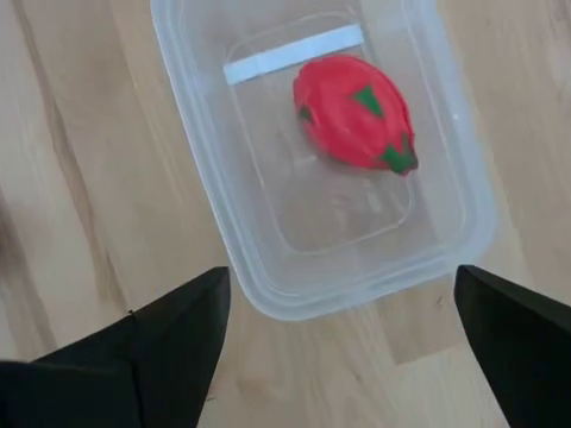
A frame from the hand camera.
(1) What distance is the point at (193,397) from the camera at?
Solution: Around 81 mm.
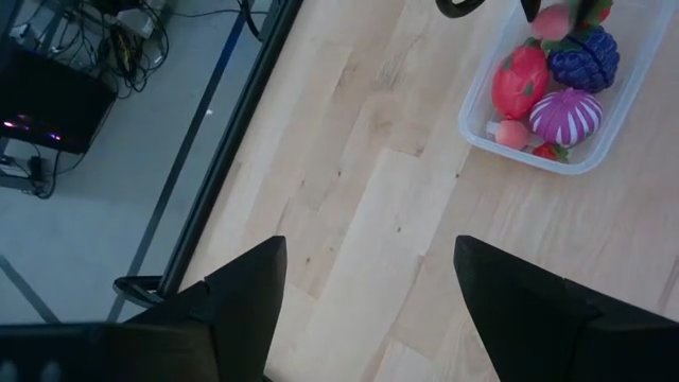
(2) What distance is the point at (61,261) from the camera at?
Solution: Around 2055 mm.
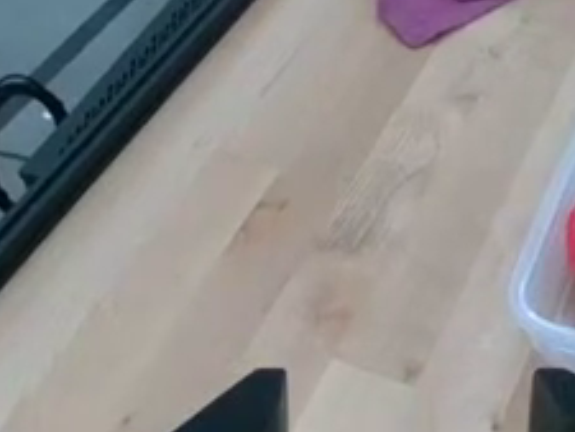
(3) What distance is the point at (438,6) from the camera at?
Solution: Around 613 mm.
